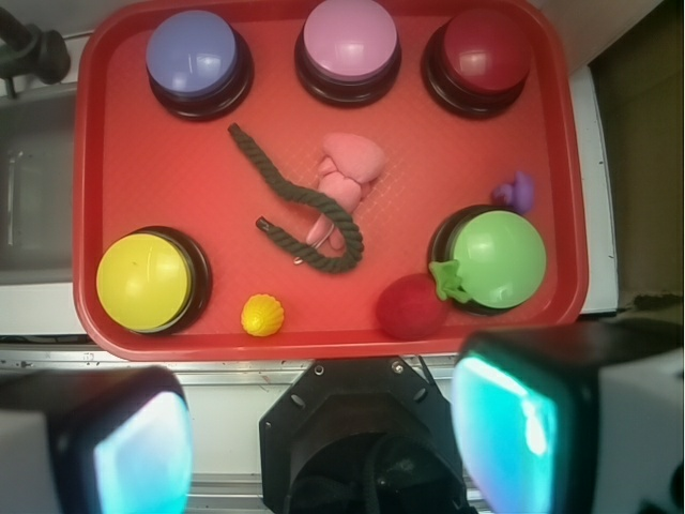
[INFO] the red tray located at <118, 172> camera depth: 0.289 meters
[INFO] the spot at <499, 136> distance from viewpoint: 0.298 meters
[INFO] estimated depth of the red fuzzy ball located at <413, 305>: 0.263 meters
[INFO] camera depth of the pale green button located at <502, 257>: 0.256 meters
[INFO] viewer distance to the pink plush toy located at <351, 165>: 0.260 meters
[INFO] the yellow button located at <142, 281> z-depth: 0.252 meters
[INFO] range to the spot at <198, 95>: 0.271 meters
[INFO] the spot at <298, 76> camera distance: 0.292 meters
